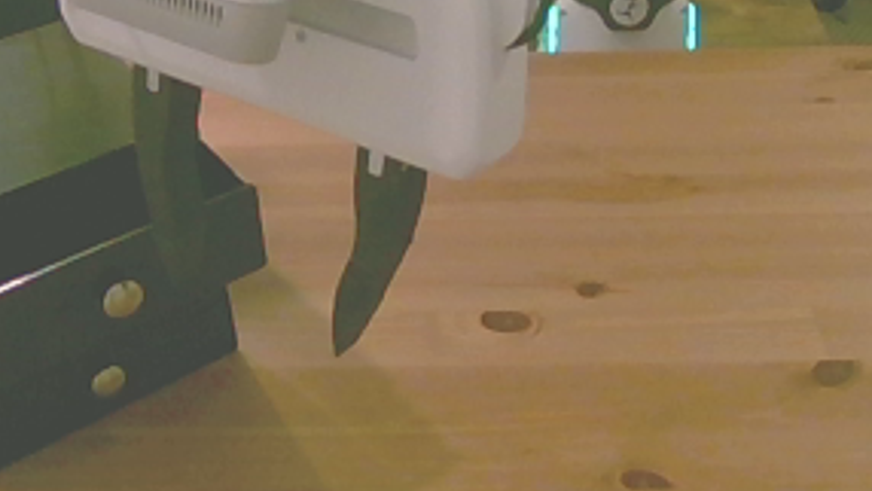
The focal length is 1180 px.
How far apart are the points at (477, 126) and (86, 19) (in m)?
0.178
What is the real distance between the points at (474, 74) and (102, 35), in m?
0.170
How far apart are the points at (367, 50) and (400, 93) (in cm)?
1.9
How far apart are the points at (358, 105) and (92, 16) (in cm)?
12.8
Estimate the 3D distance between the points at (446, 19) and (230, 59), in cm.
9.7
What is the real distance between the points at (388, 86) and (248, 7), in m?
0.064
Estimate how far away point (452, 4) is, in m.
0.387
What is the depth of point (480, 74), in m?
0.391
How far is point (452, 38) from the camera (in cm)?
39.1
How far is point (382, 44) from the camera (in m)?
0.406
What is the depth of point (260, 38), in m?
0.432
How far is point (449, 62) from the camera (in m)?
0.394
